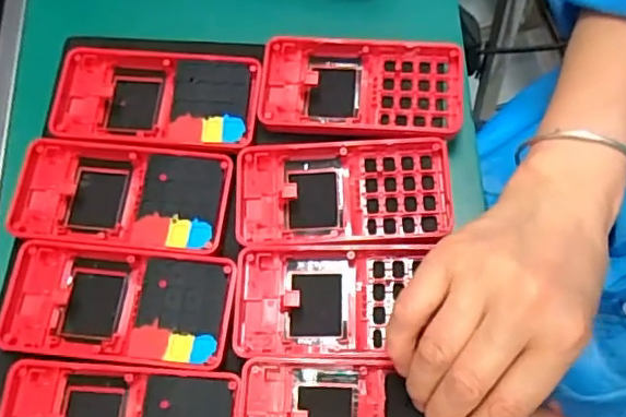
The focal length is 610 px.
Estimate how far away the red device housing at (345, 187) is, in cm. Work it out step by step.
Endpoints: (235, 197), (451, 188)
Real size: about 12.5 cm
Size in pixels = sqrt((451 - 235)^2 + (197 - 188)^2) = 216 px
Depth = focal length * real size / size in pixels = 610 * 12.5 / 216 = 35.3 cm
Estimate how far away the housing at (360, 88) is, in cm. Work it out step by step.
Endpoints: (260, 84), (463, 92)
Real size: about 12.6 cm
Size in pixels = sqrt((463 - 260)^2 + (92 - 84)^2) = 203 px
Depth = focal length * real size / size in pixels = 610 * 12.6 / 203 = 37.9 cm
